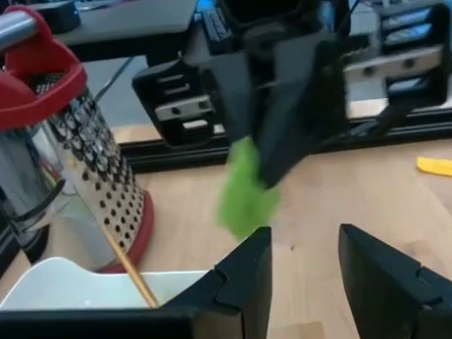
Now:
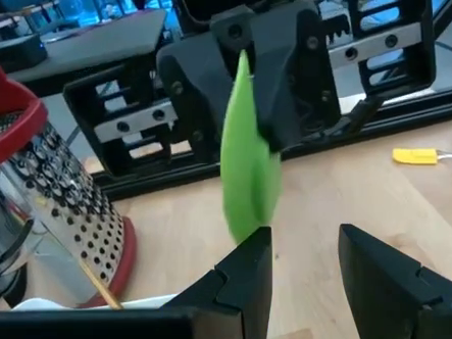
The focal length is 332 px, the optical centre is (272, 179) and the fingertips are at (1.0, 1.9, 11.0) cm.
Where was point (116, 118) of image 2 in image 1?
[171, 103]
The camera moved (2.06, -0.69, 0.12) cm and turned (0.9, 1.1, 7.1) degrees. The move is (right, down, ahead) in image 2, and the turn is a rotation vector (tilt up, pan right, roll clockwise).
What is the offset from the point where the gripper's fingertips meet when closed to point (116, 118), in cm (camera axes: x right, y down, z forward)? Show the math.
Same point in image 1: (171, 103)
Lens distortion: small
Corrected for the turn = (171, 103) rotated by (-0.9, -1.1, -7.1) degrees = (156, 121)
Disparity in x = 156 - 116 = 40 px
Pixels from centre = 156 - 272 = -116 px
Depth = (focal length · move right - pixels from centre · move ahead) / disparity = (332 · 2.06 - (-116) · 0.12) / 40 = (683.92 - (-13.92)) / 40 = 697.84 / 40 = 17.4 cm
Right of the camera = (x - centre x) · depth / focal length = (116 - 272) · 17.4 / 332 = -8.2 cm
Down from the camera = (y - centre y) · depth / focal length = (118 - 179) · 17.4 / 332 = -3.2 cm
Offset = (right, down, depth) - fingertips = (-8.2, -3.2, 17.4) - (1.0, 1.9, 11.0) = (-9.2, -5.1, 6.4) cm
Would the fingertips close on that exact spot? no
